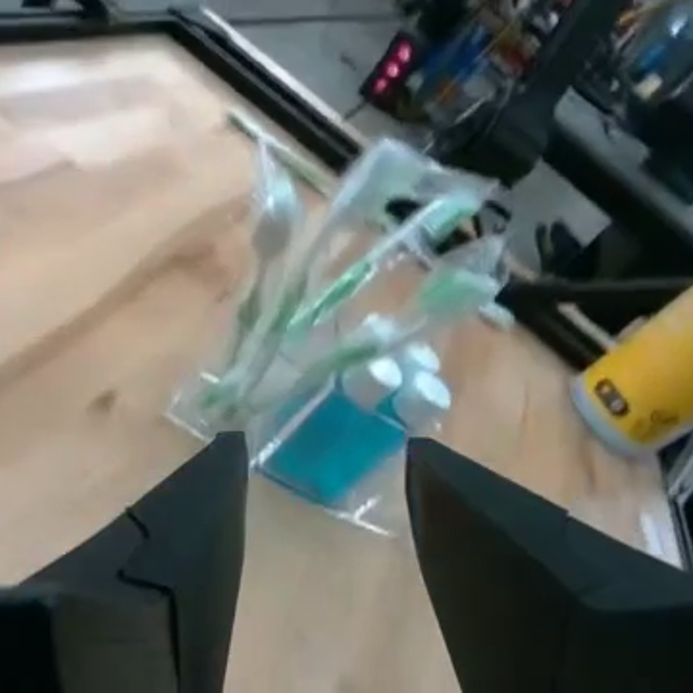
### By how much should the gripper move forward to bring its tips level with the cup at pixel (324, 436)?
The gripper's remaining advance to be level with the cup at pixel (324, 436) is 17.4 centimetres.

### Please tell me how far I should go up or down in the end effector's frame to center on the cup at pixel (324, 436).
The TCP, moving up or down in the gripper's own frame to center on the cup at pixel (324, 436), needs to go 8.6 centimetres down.

